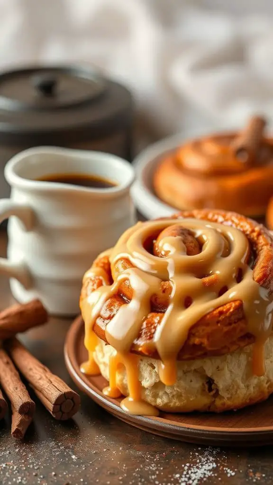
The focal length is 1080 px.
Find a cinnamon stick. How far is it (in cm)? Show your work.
Location: (44, 382)
Edges: (6, 340), (73, 414)
Span in the image = √((73 - 6)² + (414 - 340)²) = 100 px
True span ≈ 5.9 cm
Distance = focal length × true span / span in the image = 1080 × 5.9 / 100 = 63.7 cm
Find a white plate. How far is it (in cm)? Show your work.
Location: (148, 172)
Edges: (141, 213), (171, 136)
Span in the image = √((171 - 141)² + (213 - 136)²) = 83 px
True span ≈ 6.5 cm
Distance = focal length × true span / span in the image = 1080 × 6.5 / 83 = 84.6 cm
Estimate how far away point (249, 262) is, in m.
0.629
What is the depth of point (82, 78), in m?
0.882
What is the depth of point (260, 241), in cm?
63.9
